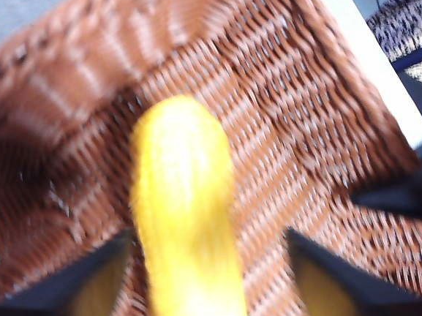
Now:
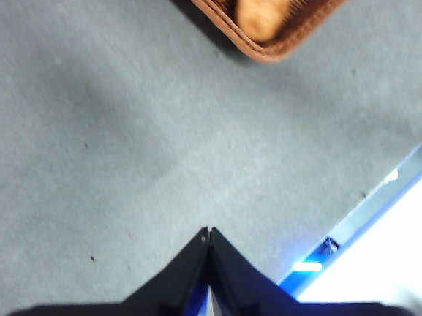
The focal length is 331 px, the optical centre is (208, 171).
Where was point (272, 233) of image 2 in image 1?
out of view
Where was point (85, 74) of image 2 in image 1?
out of view
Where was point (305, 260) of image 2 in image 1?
out of view
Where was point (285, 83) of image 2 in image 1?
hidden
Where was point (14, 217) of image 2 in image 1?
out of view
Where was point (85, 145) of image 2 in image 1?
out of view
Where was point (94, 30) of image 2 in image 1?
out of view
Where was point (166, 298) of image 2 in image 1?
on the gripper
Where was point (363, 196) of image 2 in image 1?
out of view
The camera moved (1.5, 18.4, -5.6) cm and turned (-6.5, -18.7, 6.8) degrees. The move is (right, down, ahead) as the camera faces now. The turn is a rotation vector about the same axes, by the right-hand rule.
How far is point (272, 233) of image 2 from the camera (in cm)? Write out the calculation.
Match in image 1: out of view, so can't triangulate
Estimated depth ≈ 38.2 cm
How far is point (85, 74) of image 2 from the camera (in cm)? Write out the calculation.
Match in image 1: out of view, so can't triangulate
Estimated depth ≈ 38.5 cm
